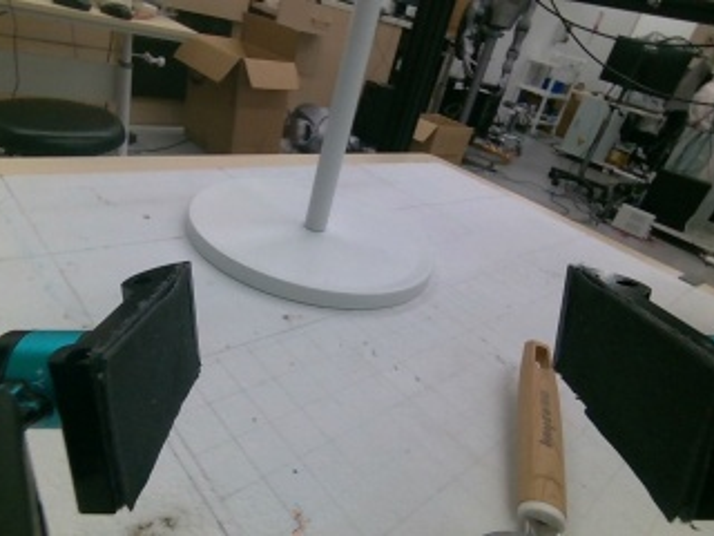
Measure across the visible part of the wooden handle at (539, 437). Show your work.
Physical span ≈ 2.1 cm
Endpoints: (516, 437), (561, 437)
Span in the image = 561 - 516 = 45 px
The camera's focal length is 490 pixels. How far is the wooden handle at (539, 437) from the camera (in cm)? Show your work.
Distance from the camera = focal length * physical span / span in the image = 490 * 2.1 / 45 = 22.9 cm
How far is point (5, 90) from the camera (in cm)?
175.3
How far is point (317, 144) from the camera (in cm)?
264.6
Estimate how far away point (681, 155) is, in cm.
332.2
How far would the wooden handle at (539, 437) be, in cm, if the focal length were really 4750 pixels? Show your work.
Distance from the camera = focal length * physical span / span in the image = 4750 * 2.1 / 45 = 221.7 cm
